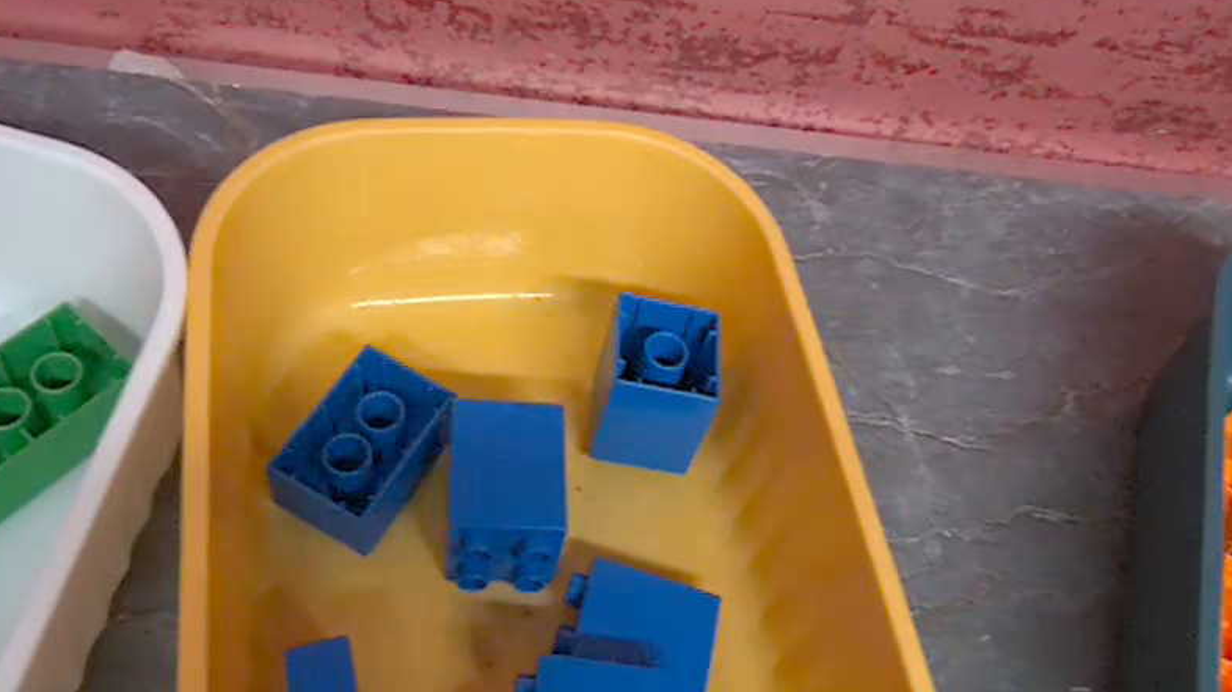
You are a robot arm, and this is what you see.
Question: Which is smaller in the real world: the blue legos at <506, 493> or the yellow tub at <482, 146>?
(a) the blue legos
(b) the yellow tub
Answer: a

Question: Hey, in this wrist-cam shot, is the yellow tub at <482, 146> down or up from the blue legos at <506, 493>?
(a) up
(b) down
Answer: a

